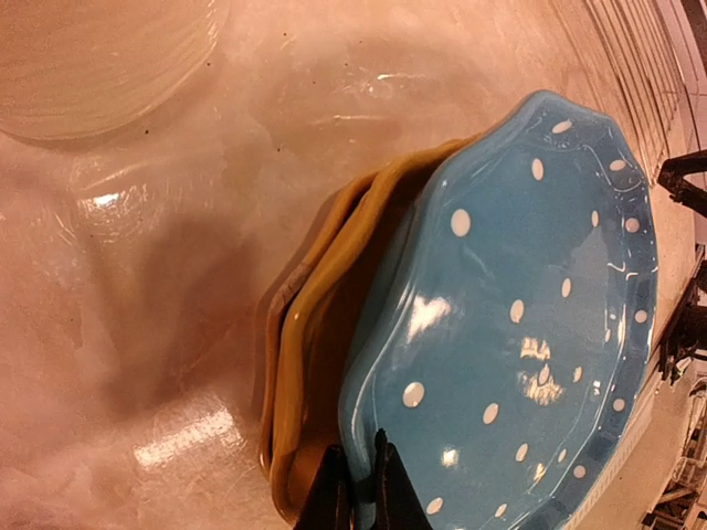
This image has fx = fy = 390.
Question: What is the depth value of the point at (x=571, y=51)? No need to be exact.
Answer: 0.23 m

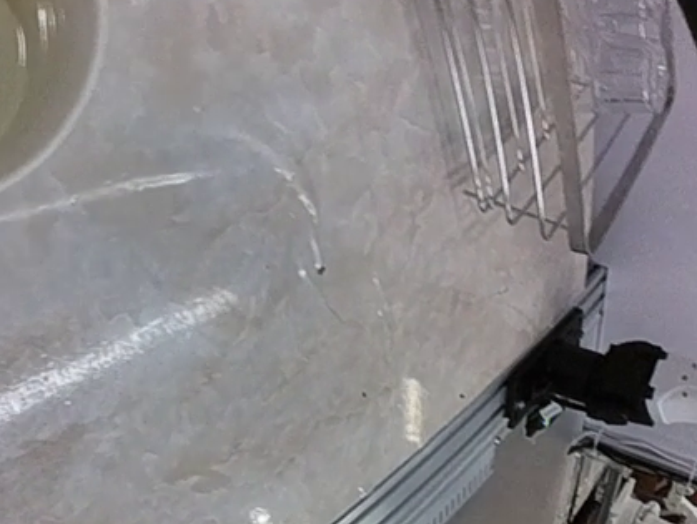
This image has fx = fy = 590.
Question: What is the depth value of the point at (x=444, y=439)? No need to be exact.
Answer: 0.52 m

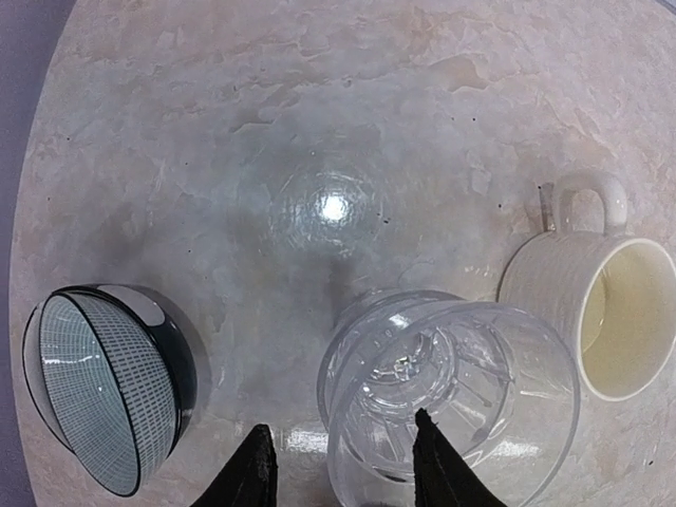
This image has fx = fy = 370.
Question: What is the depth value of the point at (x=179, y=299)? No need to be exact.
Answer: 0.23 m

